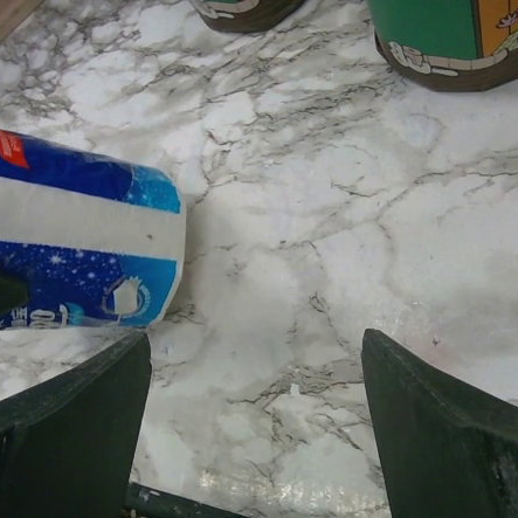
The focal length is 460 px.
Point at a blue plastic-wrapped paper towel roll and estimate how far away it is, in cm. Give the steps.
Position in the image: (84, 225)
Edge pixels: (63, 146), (63, 325)
Span in the image = 325 − 146 = 179 px
Actual span ≈ 9.3 cm
Distance from the camera = focal length × actual span ÷ span in the image = 460 × 9.3 ÷ 179 = 23.9 cm
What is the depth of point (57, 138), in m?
0.41
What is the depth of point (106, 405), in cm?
11.1
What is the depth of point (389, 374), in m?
0.12
